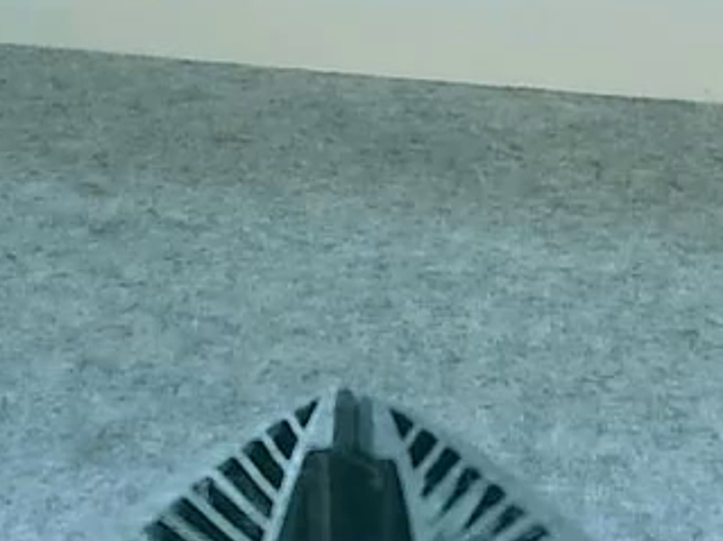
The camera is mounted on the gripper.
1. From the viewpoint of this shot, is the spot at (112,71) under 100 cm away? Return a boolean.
true
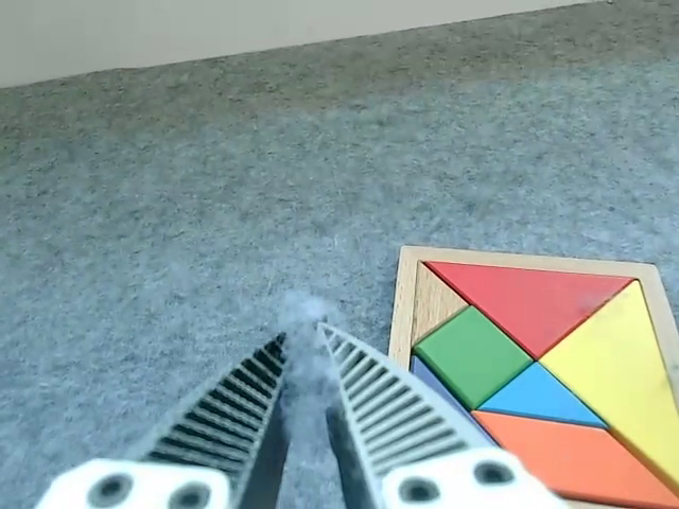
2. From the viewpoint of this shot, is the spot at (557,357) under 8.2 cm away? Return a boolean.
false
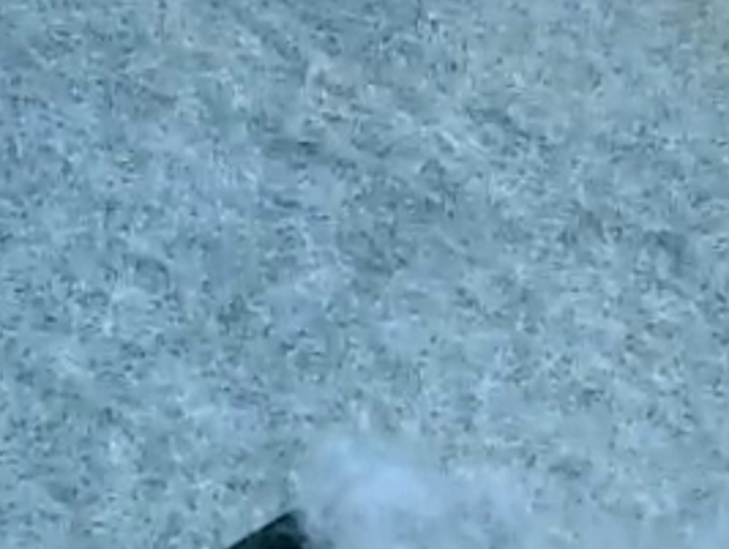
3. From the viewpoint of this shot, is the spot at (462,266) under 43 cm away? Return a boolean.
true
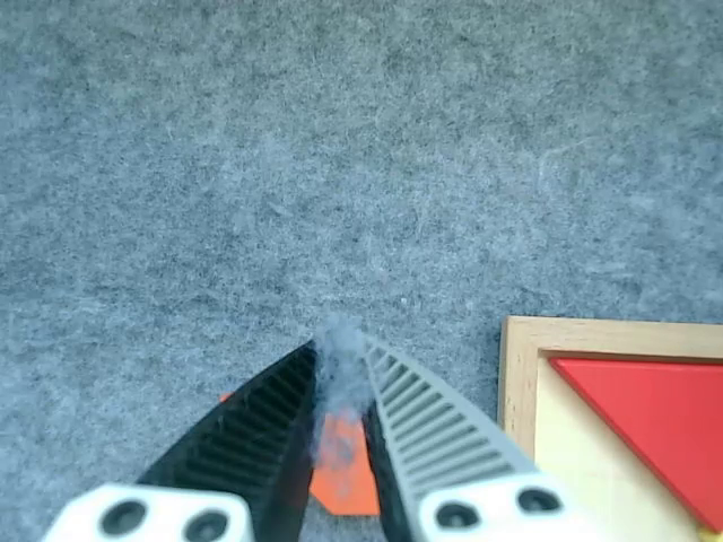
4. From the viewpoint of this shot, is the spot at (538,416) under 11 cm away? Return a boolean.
false
